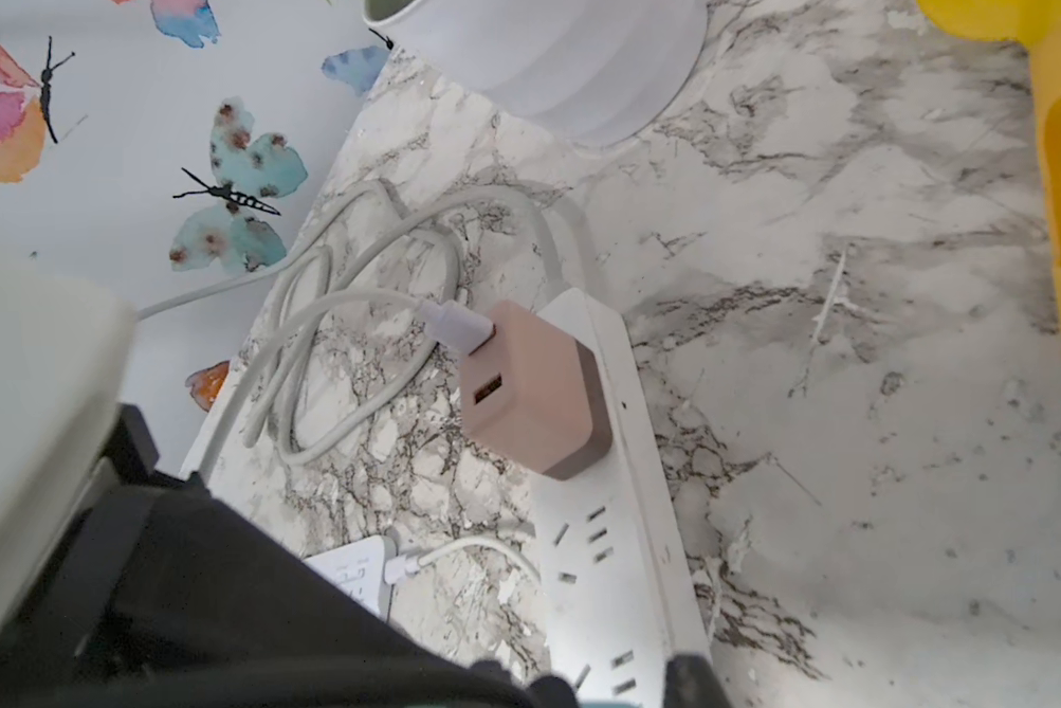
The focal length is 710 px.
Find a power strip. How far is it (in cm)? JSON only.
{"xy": [608, 548], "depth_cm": 21.7}
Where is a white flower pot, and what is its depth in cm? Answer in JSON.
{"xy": [559, 19], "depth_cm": 27.4}
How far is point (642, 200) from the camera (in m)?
0.31
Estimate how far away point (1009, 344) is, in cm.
18.5
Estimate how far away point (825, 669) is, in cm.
18.4
